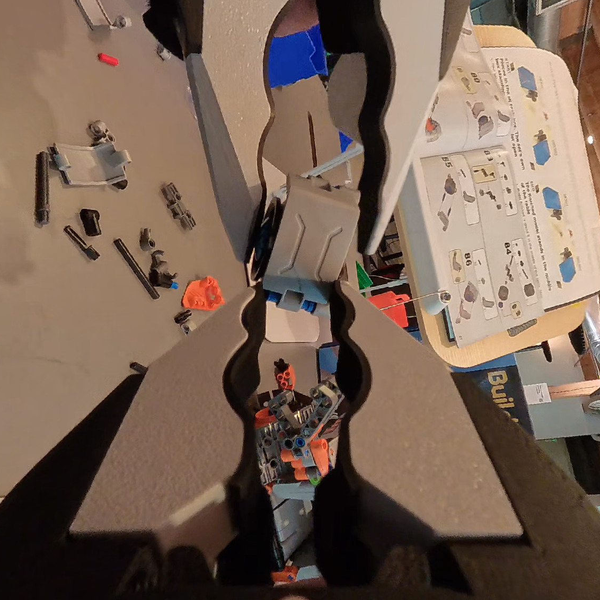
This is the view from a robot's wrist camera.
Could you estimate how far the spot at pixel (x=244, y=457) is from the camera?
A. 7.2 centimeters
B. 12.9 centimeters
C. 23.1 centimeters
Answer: A.
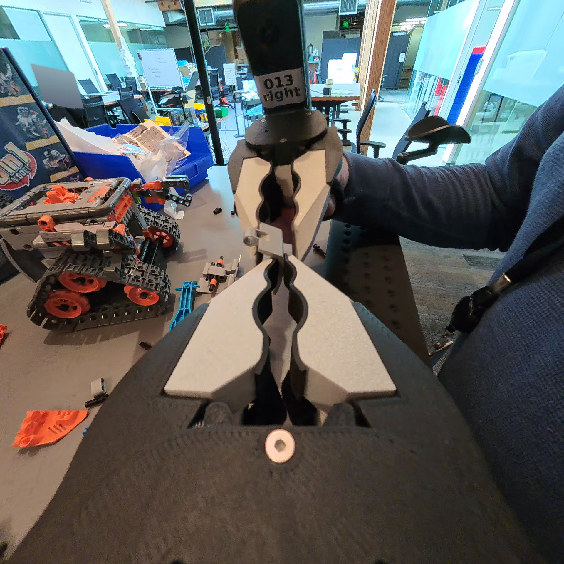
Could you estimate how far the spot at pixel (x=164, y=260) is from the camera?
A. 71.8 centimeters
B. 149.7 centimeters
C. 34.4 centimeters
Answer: C.
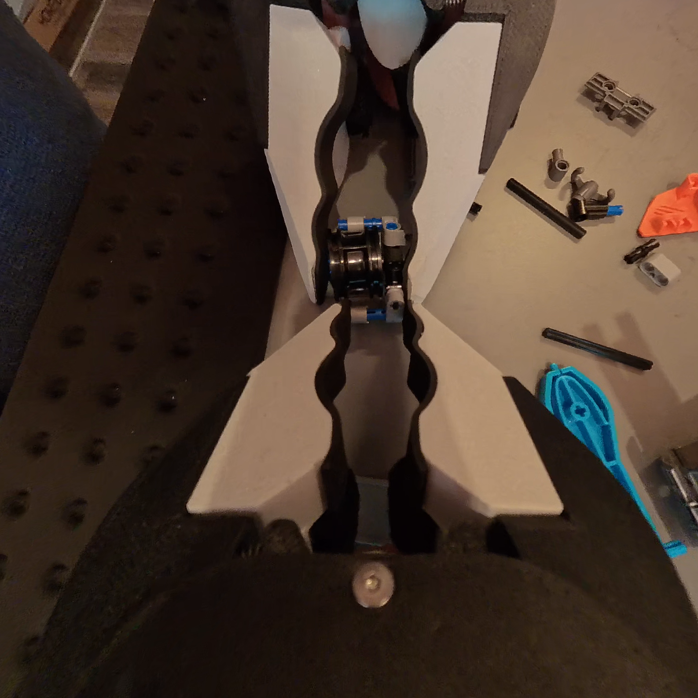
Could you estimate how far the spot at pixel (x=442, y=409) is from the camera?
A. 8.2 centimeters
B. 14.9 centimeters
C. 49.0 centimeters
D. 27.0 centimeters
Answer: A.
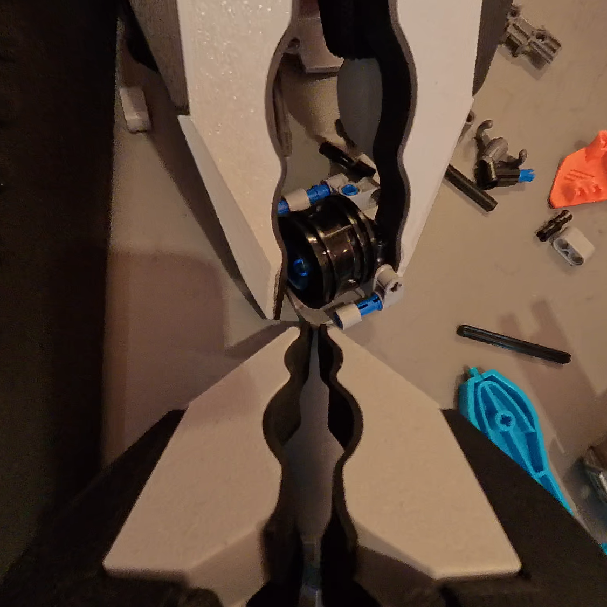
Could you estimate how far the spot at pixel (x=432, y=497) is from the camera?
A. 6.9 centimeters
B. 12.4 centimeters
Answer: A.
